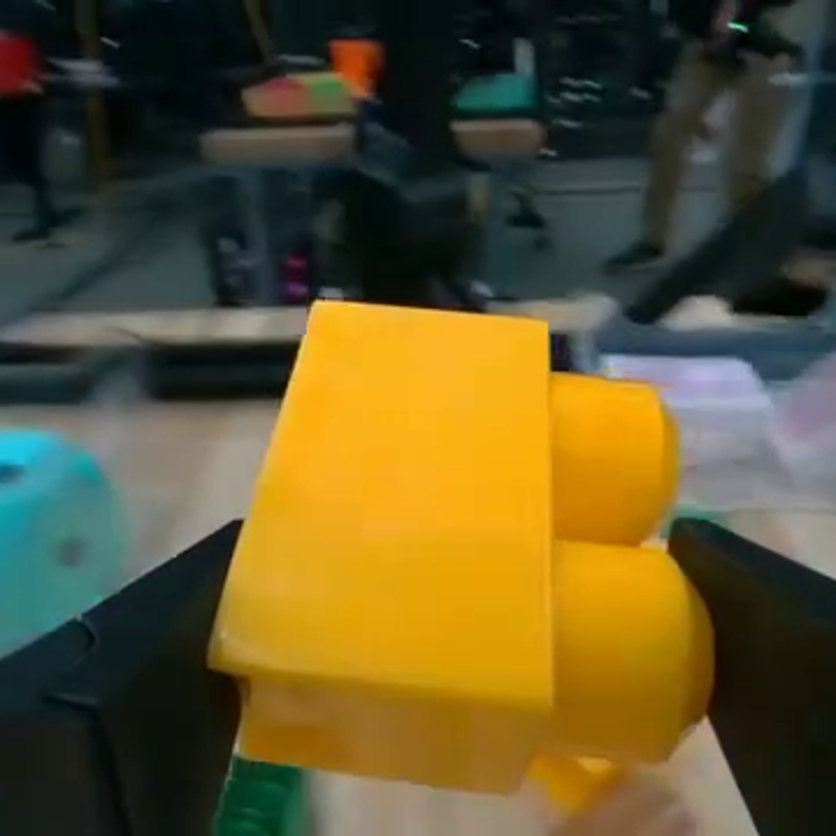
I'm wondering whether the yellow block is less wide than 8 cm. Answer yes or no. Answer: yes
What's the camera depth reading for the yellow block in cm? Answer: 9.0 cm
